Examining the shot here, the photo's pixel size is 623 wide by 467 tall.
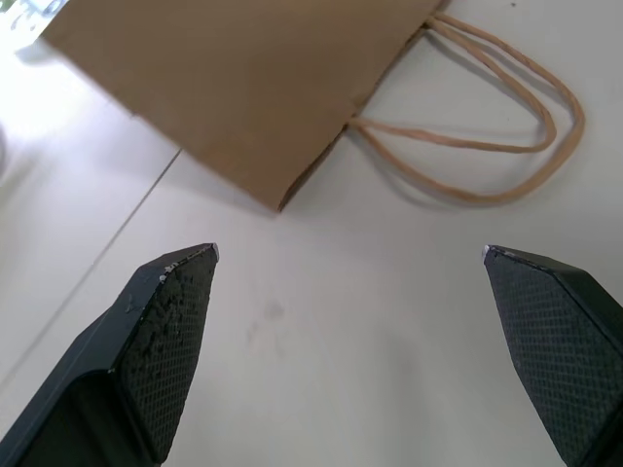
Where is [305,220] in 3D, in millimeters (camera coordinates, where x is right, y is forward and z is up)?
(-3, 199, 7)

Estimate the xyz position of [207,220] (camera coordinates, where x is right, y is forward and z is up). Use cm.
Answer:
(-6.0, 22.3, 0.8)

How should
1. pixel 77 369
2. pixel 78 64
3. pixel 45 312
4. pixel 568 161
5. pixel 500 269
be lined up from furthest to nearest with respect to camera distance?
pixel 45 312, pixel 78 64, pixel 568 161, pixel 500 269, pixel 77 369

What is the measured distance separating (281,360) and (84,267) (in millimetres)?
158

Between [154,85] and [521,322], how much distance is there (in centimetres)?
20.0

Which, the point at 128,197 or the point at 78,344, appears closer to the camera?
the point at 78,344

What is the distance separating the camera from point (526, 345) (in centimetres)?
8.1

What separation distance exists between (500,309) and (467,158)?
10.2cm

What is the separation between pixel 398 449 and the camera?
0.138 metres

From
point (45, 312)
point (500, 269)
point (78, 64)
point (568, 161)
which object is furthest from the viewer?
point (45, 312)

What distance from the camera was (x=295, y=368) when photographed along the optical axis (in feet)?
0.563

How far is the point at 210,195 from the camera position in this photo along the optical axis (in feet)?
0.751

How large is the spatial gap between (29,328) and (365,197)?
23.3 cm

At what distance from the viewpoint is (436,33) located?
8.21 inches

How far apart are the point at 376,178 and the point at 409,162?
0.057 ft

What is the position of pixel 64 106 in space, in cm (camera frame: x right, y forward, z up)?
(-20.8, 32.0, 10.8)

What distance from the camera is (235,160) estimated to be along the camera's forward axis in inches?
8.07

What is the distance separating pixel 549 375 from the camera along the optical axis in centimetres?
7.3

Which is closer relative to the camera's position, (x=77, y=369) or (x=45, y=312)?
(x=77, y=369)

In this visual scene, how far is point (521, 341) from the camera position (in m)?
0.083

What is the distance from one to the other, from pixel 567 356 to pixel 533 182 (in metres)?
0.114

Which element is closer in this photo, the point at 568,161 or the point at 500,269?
the point at 500,269

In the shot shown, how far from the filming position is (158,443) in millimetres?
65
